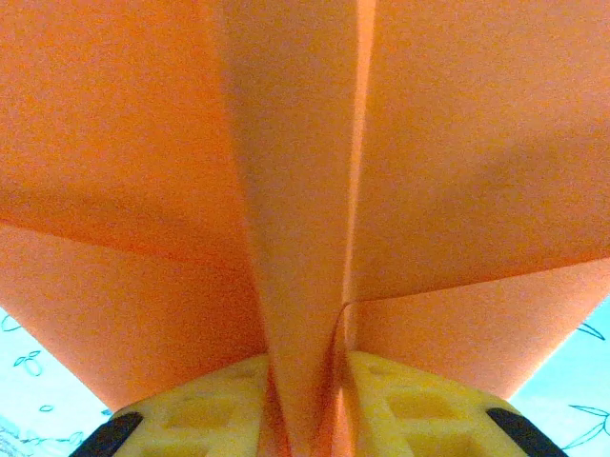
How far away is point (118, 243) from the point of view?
0.074 m

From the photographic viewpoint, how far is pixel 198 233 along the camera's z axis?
0.241ft

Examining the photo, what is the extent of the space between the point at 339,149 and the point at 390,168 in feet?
0.035

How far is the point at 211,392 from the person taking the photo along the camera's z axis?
71 millimetres

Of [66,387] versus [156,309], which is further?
[66,387]

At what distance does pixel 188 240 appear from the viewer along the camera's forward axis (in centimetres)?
7.4

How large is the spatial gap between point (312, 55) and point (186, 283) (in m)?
0.050

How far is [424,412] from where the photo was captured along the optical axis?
71mm

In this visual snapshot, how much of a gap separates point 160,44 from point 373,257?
0.182ft

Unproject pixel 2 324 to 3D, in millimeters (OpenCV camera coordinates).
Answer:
(-83, 26, 99)

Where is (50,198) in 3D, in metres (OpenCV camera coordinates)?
(-0.052, -0.006, 0.074)

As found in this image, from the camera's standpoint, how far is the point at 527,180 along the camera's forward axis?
7.1cm

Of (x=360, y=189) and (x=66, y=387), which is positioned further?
(x=66, y=387)

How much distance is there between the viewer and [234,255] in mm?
74

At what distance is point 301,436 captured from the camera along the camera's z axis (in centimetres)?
8.6

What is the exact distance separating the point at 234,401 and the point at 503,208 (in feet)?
0.207

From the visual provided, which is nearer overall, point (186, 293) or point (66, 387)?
point (186, 293)

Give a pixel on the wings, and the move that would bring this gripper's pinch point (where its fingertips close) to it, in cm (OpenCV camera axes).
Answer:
(477,143), offset (3.0, -5.1, -2.5)
